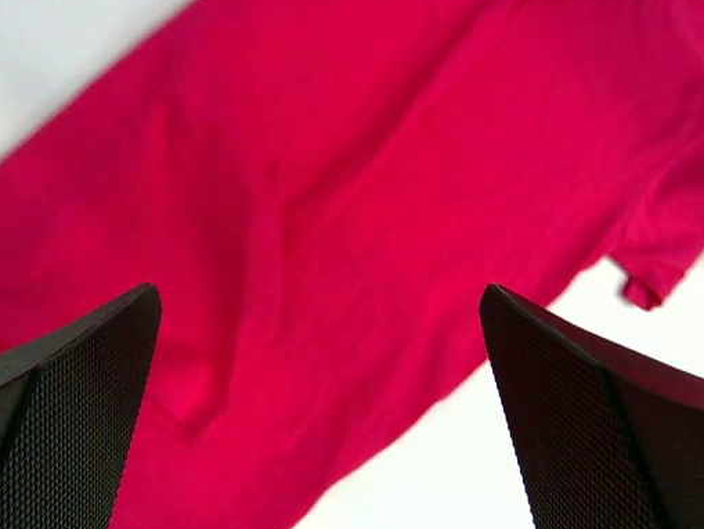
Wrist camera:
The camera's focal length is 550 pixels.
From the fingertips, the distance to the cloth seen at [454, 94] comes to 27.1 centimetres.
